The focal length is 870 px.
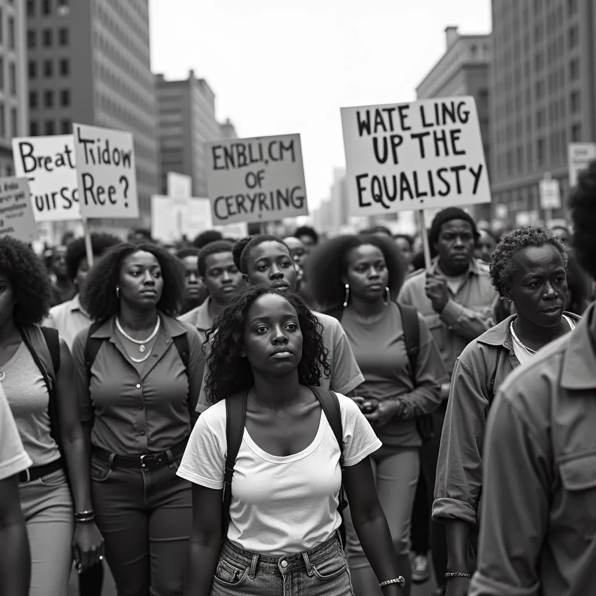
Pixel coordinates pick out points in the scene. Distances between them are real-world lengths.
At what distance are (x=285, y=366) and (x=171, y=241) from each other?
616 inches

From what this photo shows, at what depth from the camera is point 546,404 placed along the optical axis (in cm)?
205

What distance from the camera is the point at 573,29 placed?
64.5 meters

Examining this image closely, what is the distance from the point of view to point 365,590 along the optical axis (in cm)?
447

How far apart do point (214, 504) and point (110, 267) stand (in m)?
2.07

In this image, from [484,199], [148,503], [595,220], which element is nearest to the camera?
[595,220]

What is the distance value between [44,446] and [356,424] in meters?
1.62

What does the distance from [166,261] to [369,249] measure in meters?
1.26

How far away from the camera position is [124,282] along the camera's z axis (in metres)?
4.88

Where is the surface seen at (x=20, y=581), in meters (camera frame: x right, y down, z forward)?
(-1.00, 1.02, 3.14)

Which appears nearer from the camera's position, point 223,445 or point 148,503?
point 223,445

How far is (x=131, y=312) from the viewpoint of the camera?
16.0ft

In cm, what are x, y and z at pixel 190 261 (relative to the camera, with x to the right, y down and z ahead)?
(-93, -32, 745)

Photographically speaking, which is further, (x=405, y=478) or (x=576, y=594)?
(x=405, y=478)

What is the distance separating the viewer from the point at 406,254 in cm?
1134

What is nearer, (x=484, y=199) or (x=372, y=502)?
(x=372, y=502)

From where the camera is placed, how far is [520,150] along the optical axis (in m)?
78.6

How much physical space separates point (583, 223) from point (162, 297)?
3419mm

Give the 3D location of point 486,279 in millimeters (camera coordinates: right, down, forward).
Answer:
(1325, -129, 6102)

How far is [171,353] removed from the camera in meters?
4.70

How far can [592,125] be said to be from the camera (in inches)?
2443

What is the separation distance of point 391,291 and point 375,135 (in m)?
1.58

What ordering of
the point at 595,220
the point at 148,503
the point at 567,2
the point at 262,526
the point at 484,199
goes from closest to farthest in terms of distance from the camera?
the point at 595,220
the point at 262,526
the point at 148,503
the point at 484,199
the point at 567,2
